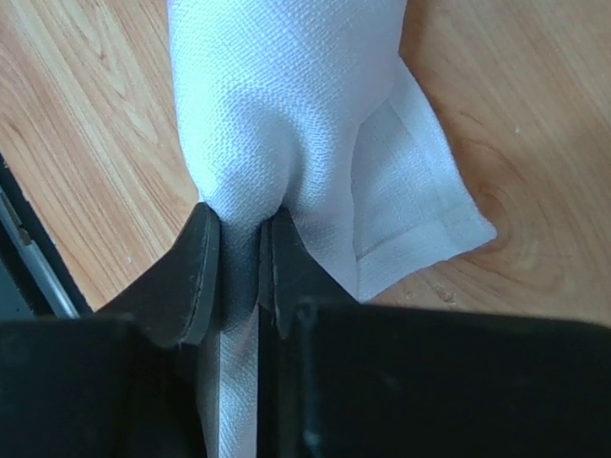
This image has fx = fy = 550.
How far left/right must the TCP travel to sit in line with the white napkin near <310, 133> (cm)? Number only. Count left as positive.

-1.7

